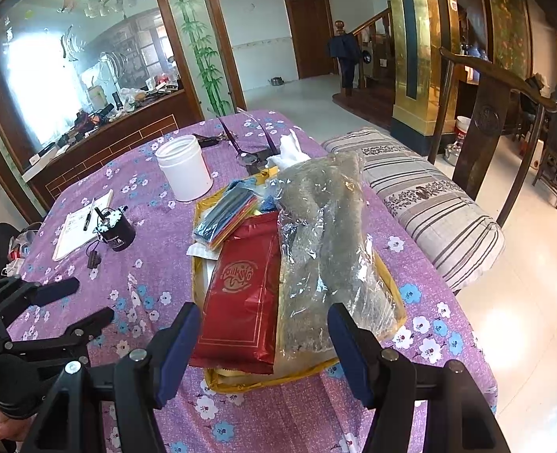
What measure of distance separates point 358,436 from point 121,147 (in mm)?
1482

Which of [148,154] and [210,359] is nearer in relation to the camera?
[210,359]

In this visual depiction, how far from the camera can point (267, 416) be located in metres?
0.173

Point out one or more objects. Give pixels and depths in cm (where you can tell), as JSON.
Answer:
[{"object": "gold tray", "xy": [227, 383], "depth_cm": 17.9}, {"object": "wooden chair", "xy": [486, 134]}, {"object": "red pouch", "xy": [243, 292], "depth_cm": 20.5}, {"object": "striped cushion", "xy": [431, 201], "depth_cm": 53.5}, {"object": "pen", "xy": [87, 220], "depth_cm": 46.2}, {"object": "small black cup", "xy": [117, 233], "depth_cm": 35.9}]

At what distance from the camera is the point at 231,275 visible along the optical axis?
0.736 ft

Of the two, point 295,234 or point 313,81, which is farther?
point 313,81

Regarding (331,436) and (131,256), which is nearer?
(331,436)

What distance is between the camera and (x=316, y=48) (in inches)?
153.70

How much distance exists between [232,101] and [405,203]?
1.233 metres

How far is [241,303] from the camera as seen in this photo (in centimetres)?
19.8

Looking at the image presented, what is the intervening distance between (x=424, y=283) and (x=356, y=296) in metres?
0.136

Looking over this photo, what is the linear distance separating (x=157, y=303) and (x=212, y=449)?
20.5cm

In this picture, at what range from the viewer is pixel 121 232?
0.366 m

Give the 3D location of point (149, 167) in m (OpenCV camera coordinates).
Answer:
(-0.361, -0.172, 0.602)

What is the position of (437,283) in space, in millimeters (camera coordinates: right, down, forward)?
(192, 64, 239)

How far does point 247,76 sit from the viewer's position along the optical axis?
3.966 m

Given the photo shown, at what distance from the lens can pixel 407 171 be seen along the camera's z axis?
0.653 m

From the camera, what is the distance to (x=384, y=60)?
101.45 inches
